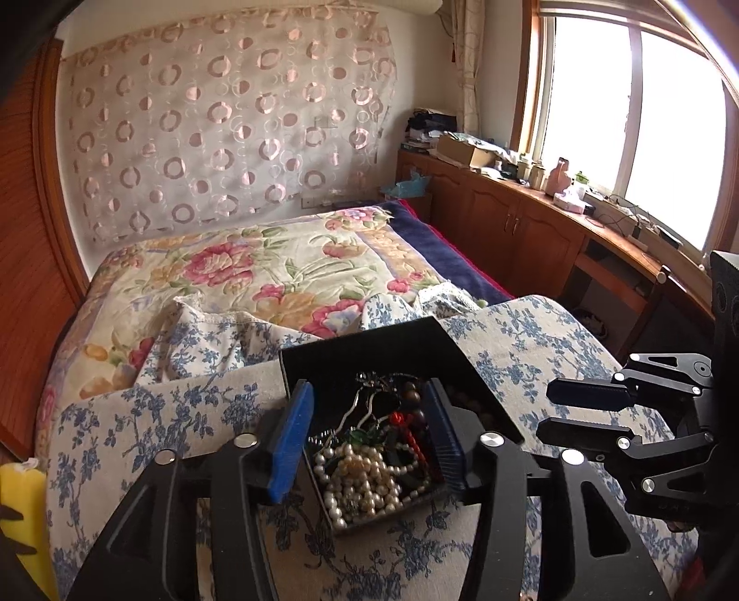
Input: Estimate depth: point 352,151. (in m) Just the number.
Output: 1.749
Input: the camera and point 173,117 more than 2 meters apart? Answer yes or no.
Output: no
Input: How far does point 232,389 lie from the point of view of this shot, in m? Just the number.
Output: 0.222
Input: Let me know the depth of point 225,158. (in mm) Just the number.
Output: 1426
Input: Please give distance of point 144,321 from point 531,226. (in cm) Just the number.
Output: 160.2
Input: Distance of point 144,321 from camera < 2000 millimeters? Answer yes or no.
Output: yes
